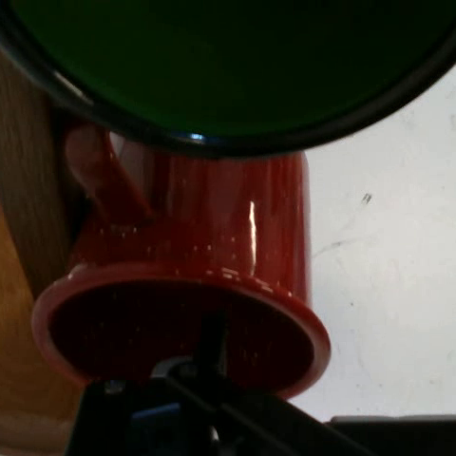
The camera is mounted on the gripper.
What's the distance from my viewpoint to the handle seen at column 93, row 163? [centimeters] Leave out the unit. 16.3
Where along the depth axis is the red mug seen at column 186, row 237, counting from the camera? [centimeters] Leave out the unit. 17.1
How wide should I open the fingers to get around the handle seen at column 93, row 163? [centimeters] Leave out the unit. 1.3
